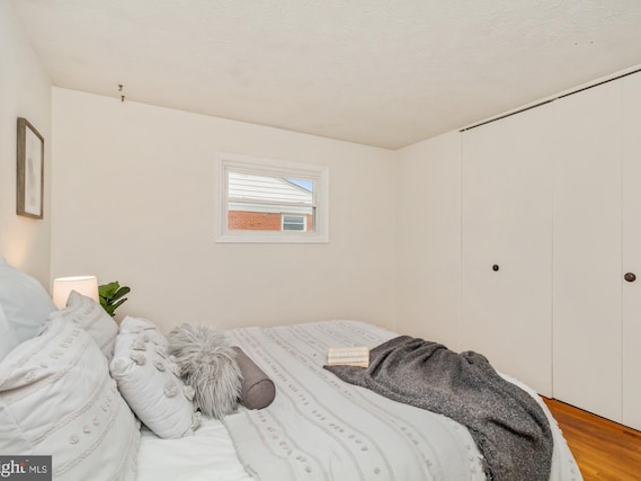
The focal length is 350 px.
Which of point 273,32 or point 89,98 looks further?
point 89,98

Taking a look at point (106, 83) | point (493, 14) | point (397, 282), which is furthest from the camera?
point (397, 282)

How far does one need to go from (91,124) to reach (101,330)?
2058mm

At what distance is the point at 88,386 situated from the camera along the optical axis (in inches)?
37.7

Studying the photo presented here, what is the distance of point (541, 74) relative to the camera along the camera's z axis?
2308 mm

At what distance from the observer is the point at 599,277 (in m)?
2.35

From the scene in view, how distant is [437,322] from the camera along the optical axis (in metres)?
3.63

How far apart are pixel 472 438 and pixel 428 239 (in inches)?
108

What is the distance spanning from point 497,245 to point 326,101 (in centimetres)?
195

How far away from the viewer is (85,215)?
277cm

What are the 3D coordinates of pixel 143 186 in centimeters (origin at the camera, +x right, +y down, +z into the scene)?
(-146, -45, 295)

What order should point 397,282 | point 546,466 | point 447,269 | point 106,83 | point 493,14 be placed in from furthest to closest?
point 397,282 > point 447,269 > point 106,83 > point 493,14 > point 546,466

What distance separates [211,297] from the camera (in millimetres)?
3186

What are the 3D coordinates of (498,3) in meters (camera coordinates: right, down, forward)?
(0.86, -1.14, 1.64)

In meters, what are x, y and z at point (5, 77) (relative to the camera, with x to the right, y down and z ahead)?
(-1.49, -0.78, 1.71)

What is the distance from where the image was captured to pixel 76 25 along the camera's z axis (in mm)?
1930

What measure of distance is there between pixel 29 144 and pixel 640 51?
3604 mm

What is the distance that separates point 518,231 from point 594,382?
3.99 feet

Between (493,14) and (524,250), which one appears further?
(524,250)

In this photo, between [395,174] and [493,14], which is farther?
[395,174]

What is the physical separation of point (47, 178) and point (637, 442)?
4.28 m

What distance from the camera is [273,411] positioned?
1.36 metres

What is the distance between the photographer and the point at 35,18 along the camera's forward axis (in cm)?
188
